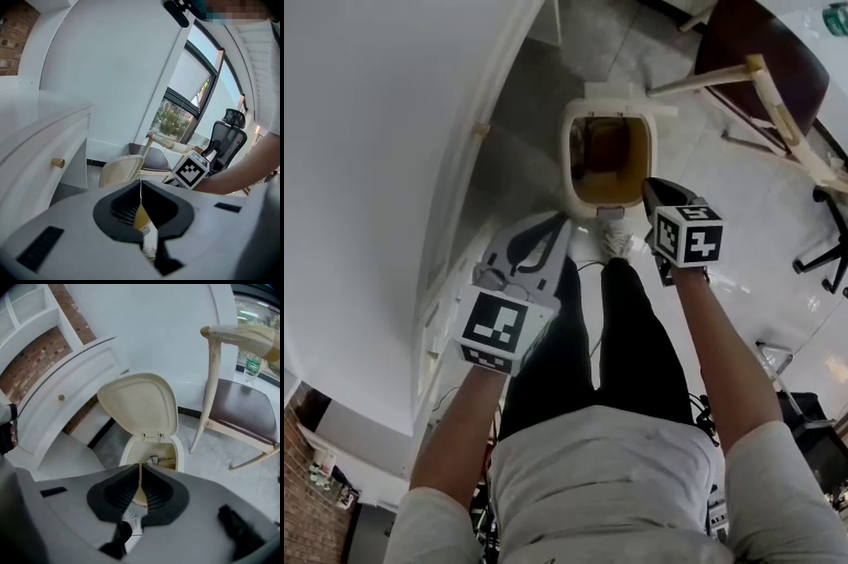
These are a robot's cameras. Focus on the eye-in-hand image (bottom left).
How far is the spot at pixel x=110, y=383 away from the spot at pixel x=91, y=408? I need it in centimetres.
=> approx. 89.0 centimeters
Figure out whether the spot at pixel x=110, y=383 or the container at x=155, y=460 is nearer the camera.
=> the spot at pixel x=110, y=383
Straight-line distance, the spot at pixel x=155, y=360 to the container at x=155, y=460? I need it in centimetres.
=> approx. 73.9 centimeters
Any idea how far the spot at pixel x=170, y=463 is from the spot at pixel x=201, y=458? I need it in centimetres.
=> approx. 25.0 centimeters
